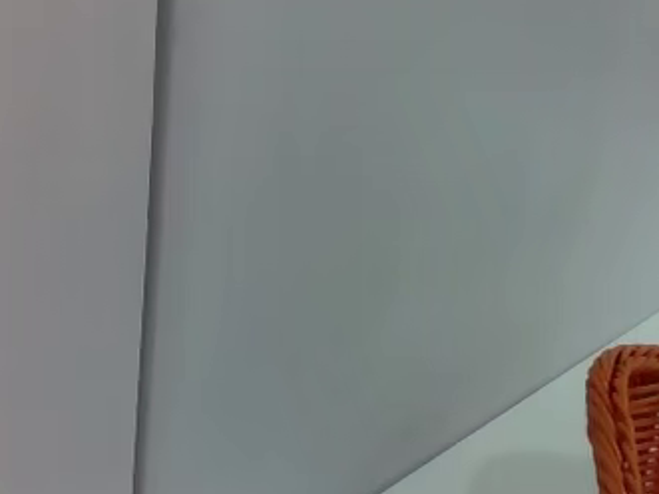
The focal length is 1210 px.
1. Depth estimate for the surface at (576, 108), please. Use millimetres. Digits only.
534
2. Depth estimate for the surface at (164, 415), please. Use millimetres. Digits only.
404
3. Depth estimate for the surface at (202, 249), please. Use millimetres. Digits only.
376
4. Depth estimate for the surface at (38, 36), please. Use millimetres. Digits only.
289
5. Depth estimate for the surface at (303, 369), please. Use millimetres. Digits only.
460
6. Depth estimate for the surface at (46, 34), please. Use millimetres. Digits only.
291
7. What's the z-distance of the surface at (261, 76) from the camera? Use millimetres. Digits only.
358
